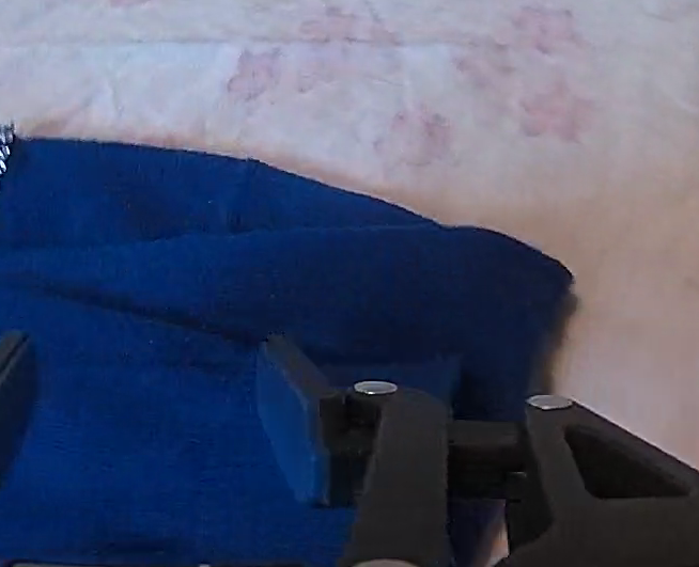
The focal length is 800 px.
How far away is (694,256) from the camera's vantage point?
199 millimetres

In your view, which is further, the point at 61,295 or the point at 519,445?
the point at 61,295

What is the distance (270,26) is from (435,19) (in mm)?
61

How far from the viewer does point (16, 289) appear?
0.215 metres

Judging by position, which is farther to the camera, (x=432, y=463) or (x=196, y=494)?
(x=196, y=494)

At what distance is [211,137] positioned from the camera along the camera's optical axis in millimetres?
253

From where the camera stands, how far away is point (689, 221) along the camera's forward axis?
205 mm

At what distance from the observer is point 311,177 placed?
0.236m

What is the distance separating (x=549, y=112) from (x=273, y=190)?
88mm

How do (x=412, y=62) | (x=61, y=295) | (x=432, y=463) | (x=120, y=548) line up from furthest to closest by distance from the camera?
(x=412, y=62) → (x=61, y=295) → (x=120, y=548) → (x=432, y=463)

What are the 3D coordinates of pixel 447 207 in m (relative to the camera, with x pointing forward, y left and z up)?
(0.222, -0.028, 0.020)

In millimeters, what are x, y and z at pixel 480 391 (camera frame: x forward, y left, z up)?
(180, -30, -25)

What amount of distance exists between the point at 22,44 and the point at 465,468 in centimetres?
27.8

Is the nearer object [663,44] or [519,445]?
[519,445]

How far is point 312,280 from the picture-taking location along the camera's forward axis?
19.8 cm

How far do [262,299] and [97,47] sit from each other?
0.150 meters

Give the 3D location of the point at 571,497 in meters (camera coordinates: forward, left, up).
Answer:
(0.078, -0.023, -0.022)

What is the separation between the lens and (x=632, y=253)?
0.203 meters

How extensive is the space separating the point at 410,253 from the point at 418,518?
0.125m

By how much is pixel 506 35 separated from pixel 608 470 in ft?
0.661

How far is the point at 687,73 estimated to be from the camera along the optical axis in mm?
237

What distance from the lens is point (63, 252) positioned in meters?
0.223

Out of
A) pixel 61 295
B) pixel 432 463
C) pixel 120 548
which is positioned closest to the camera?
pixel 432 463
